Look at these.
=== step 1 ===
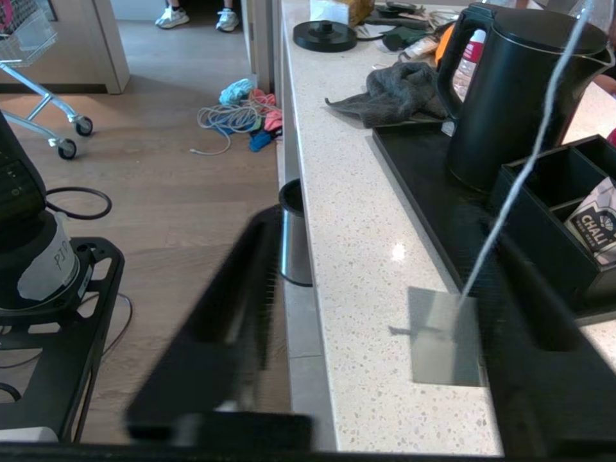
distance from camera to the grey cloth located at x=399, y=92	65 cm
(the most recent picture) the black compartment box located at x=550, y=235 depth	39 cm
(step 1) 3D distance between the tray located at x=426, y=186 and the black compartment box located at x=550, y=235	17 cm
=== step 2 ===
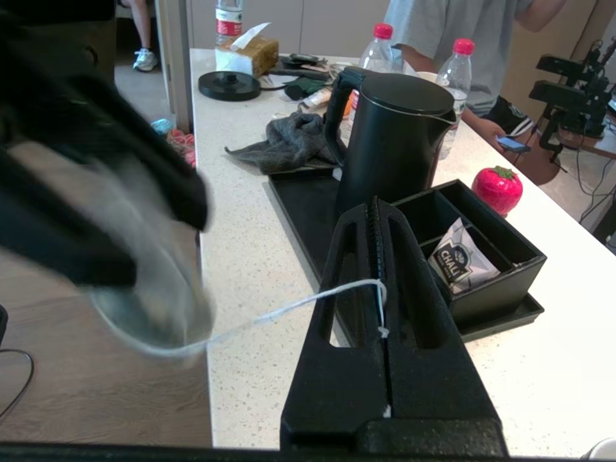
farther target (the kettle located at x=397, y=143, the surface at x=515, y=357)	the kettle located at x=397, y=143
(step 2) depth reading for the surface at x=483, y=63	131 cm
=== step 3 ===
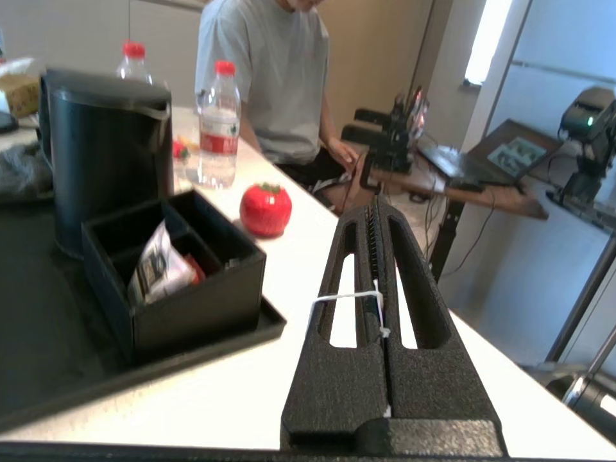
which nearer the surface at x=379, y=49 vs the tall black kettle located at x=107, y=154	the tall black kettle located at x=107, y=154
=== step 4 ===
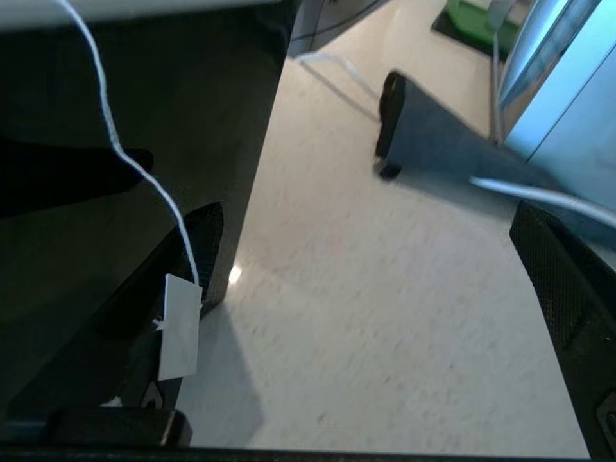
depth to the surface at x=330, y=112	35 cm
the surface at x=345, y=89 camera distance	38 cm
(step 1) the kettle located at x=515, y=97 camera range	43 cm
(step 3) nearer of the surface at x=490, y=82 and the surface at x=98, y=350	the surface at x=98, y=350
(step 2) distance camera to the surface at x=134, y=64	337 cm
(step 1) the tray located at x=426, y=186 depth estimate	52 cm
